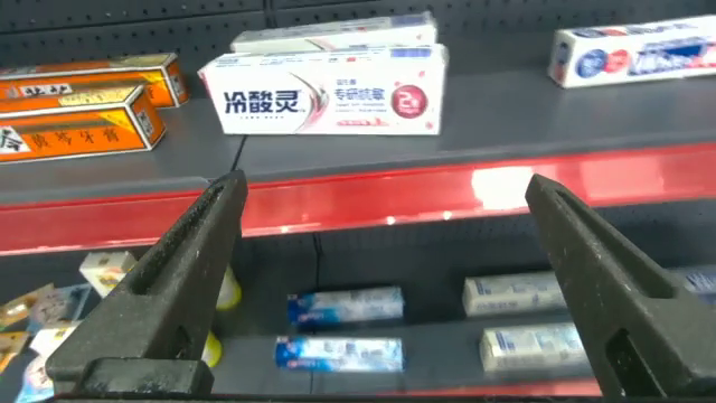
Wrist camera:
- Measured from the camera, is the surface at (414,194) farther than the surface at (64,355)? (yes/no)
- Yes.
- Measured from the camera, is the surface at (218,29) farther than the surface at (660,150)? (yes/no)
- Yes.
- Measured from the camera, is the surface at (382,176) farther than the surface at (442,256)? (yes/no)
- No.
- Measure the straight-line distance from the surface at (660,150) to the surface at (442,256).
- Approximately 0.52 m.
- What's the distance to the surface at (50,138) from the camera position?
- Approximately 0.30 m.
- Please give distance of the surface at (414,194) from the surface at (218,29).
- Approximately 0.36 m.
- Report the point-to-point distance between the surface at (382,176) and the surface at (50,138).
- Approximately 0.28 m.
